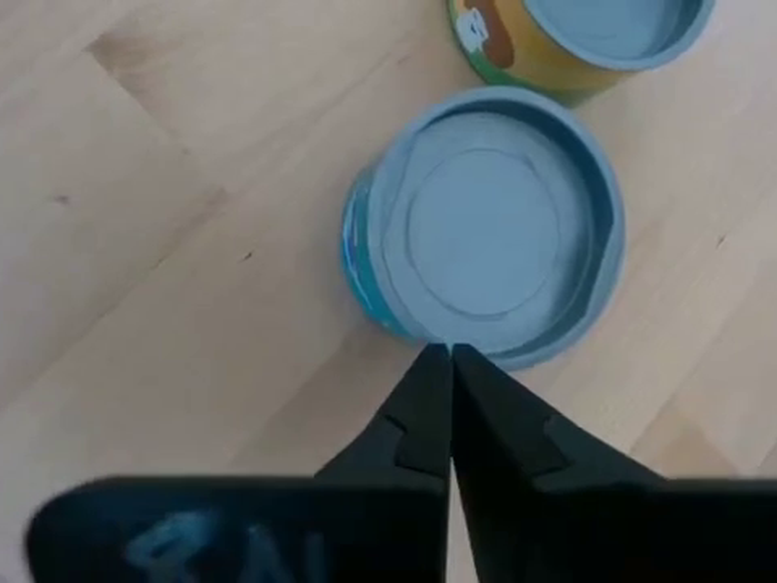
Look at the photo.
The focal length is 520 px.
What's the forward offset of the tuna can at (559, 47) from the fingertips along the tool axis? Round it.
4 cm
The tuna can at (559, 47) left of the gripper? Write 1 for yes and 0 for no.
0
